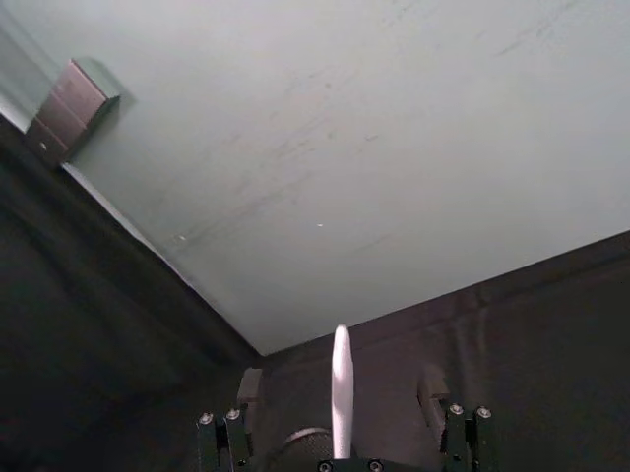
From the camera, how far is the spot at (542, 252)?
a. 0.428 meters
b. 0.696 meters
b.

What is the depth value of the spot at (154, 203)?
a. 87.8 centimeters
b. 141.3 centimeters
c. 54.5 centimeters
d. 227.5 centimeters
a.

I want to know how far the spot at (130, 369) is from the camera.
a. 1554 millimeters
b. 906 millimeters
b.

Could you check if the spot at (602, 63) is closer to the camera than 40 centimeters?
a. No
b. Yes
a.

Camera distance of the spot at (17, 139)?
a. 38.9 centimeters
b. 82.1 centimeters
b.

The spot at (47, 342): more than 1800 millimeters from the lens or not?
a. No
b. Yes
a.

